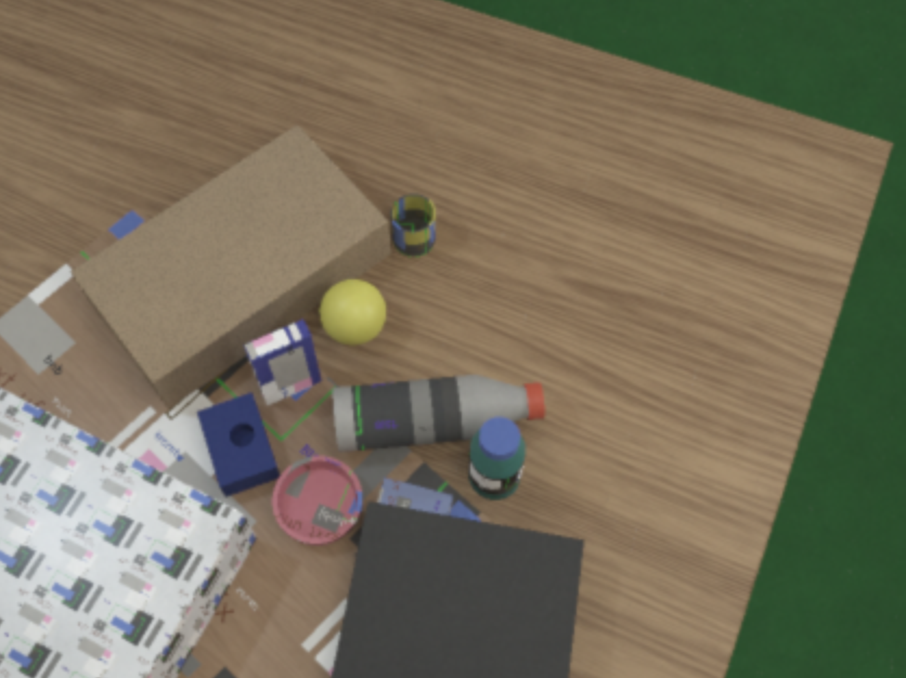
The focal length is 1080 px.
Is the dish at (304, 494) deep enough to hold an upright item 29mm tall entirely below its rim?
No.
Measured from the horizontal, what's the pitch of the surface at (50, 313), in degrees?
0
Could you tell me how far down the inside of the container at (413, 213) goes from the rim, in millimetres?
37
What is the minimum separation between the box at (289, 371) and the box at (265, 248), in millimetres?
35
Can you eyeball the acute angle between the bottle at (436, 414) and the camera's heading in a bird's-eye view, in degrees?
82
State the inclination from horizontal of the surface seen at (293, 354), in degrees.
89
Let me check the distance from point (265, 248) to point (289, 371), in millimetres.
115
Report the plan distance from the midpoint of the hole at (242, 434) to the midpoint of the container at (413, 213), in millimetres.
246
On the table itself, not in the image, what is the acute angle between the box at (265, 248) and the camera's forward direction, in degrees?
49
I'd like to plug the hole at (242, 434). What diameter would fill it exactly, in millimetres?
21
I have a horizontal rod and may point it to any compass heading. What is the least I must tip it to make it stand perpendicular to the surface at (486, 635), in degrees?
90
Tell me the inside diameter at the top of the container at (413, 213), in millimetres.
37
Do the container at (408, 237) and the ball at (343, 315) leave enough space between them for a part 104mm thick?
No.
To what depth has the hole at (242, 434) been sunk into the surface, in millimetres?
15
